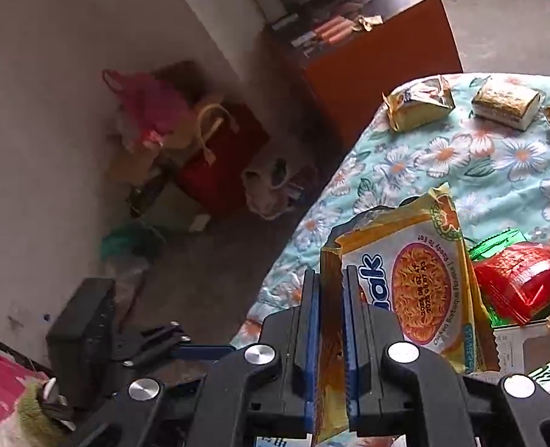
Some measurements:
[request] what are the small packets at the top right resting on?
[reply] the flowery cloth
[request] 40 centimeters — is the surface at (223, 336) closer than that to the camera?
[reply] No
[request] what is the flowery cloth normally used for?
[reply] it's normally used to cover and protect a surface like a table or bed.
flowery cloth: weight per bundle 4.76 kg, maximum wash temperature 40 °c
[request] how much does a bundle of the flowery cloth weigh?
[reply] 4.76 kg
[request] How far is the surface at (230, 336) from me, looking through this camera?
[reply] About 108.5 centimeters
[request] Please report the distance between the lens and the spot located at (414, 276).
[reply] About 13.1 centimeters
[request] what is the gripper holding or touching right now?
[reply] it's gripping a crinkly yellow and white food packet.
